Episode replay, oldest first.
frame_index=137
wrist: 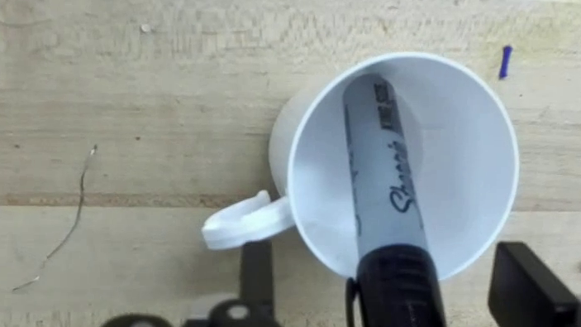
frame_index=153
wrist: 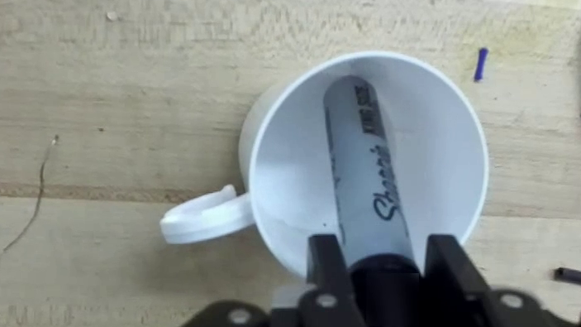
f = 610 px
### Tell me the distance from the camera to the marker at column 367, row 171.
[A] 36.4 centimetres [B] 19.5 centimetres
[B]

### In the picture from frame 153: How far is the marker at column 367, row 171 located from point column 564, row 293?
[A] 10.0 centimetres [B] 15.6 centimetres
[B]

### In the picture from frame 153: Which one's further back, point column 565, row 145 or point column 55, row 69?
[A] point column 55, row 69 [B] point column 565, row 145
[B]

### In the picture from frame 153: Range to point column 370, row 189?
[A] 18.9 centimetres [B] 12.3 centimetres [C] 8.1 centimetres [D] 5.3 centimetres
[A]

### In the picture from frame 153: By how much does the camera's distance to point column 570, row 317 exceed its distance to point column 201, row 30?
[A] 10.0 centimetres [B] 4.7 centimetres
[B]

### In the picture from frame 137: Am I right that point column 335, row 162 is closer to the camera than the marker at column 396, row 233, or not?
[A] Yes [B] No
[B]

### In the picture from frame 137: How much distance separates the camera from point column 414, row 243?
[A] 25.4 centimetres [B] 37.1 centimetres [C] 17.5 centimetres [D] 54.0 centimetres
[C]

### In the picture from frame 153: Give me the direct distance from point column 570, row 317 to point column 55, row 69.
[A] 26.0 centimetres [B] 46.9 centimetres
[A]

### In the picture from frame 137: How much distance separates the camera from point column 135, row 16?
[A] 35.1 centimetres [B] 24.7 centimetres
[B]

